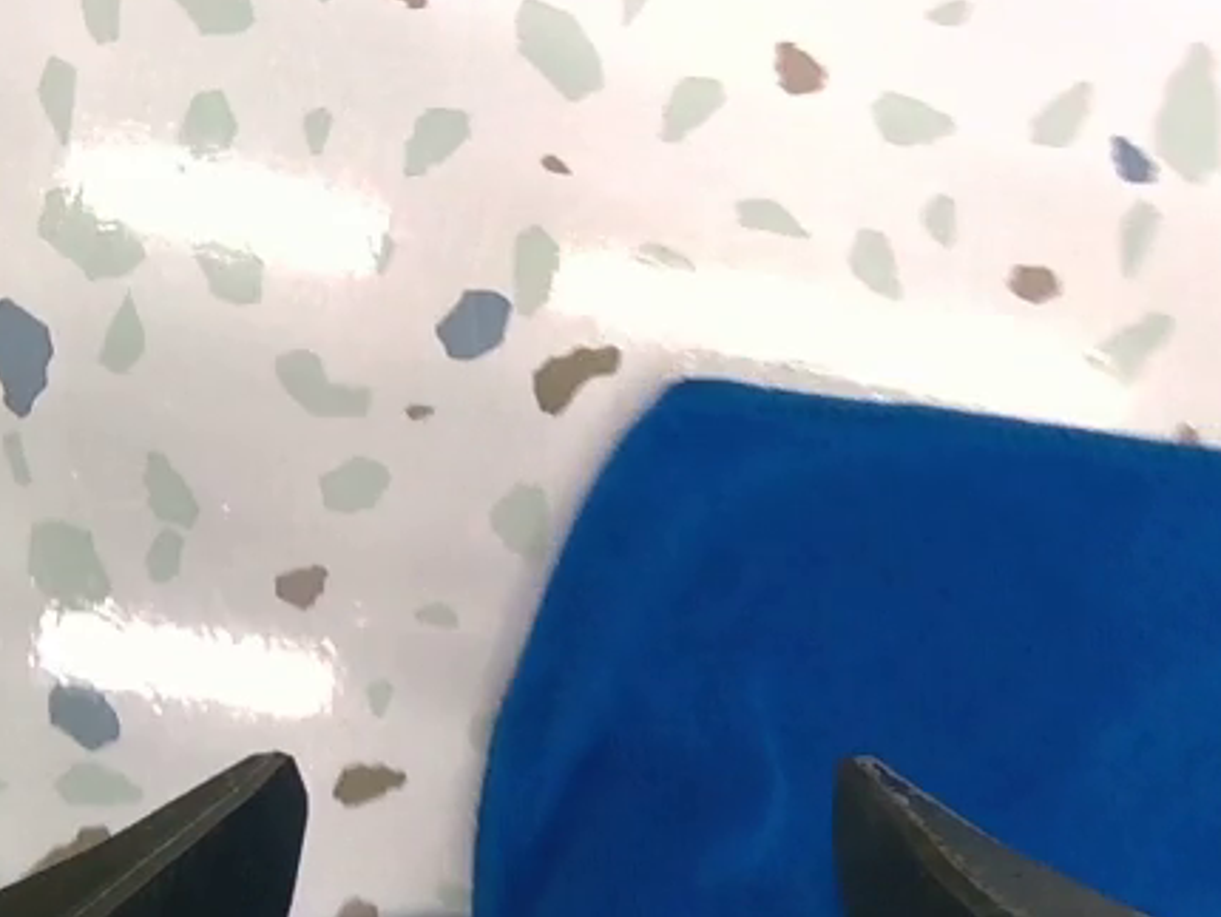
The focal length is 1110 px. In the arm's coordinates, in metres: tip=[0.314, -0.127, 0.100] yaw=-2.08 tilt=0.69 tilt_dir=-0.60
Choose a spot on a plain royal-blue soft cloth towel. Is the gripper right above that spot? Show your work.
Plain royal-blue soft cloth towel: at (1202, 674)
Where the gripper would land: (546, 650)
Error right in the picture ≈ 0.147 m
Error up in the picture ≈ -0.007 m
Picture right, in the arm's axes = (cos(yaw), sin(yaw)) = (cos(-2.08), sin(-2.08)) = (-0.487, -0.873)
Picture up, in the arm's axes = (-sin(yaw), cos(yaw)) = (0.873, -0.487)
Move = error right × picture right + error up × picture up = 0.147 × (-0.487, -0.873) + (-0.007) × (0.873, -0.487) = (-0.078, -0.125) m
Goal = tip + move = (0.314, -0.127) + (-0.078, -0.125) = (0.236, -0.252) m
Distance to move = √((-0.078)² + (-0.125)²) = 0.147 m
Lined up (within 0.02 m)? 0.147 ≥ 0.02, so no
